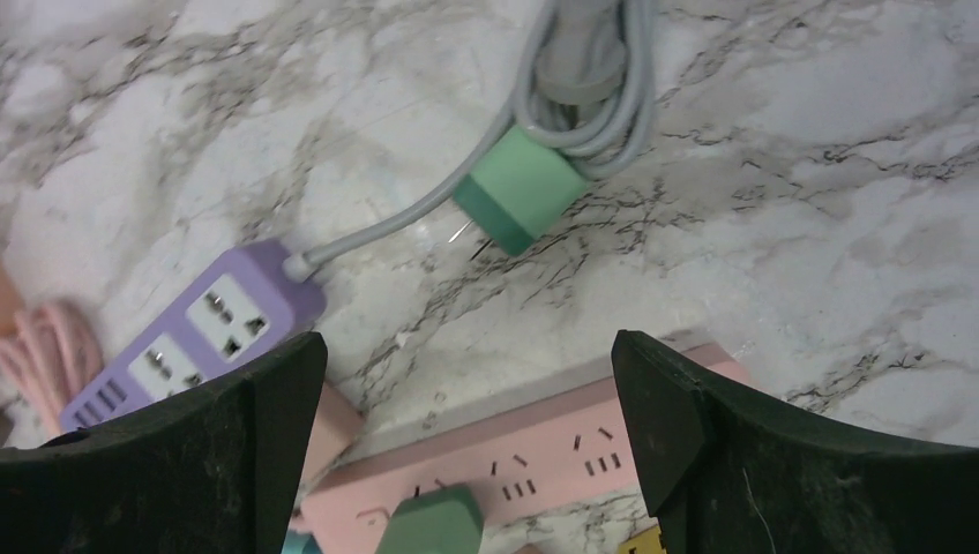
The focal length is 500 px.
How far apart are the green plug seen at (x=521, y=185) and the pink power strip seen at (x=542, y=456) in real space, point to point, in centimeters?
12.4 centimeters
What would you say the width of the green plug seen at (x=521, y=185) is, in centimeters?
4.4 centimeters
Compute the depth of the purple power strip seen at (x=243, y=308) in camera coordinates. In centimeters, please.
23.7 centimeters
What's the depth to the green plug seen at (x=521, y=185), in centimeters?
20.8 centimeters
